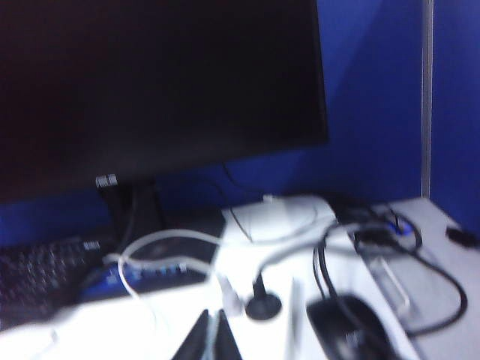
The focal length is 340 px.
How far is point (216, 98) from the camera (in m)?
0.432
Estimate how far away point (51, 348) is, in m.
0.404
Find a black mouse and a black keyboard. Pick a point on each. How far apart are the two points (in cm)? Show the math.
Black mouse: pixel (343, 341), depth ≈ 30.7 cm
Black keyboard: pixel (42, 275), depth ≈ 48.7 cm
Offset across the image ≈ 37.6 cm
Depth offset = 48.7 - 30.7 = 18.0 cm
Straight-line distance = √(offset across the image² + depth offset²) = √(37.6² + 18.0²) = 41.7 cm
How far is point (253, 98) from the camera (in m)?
0.434
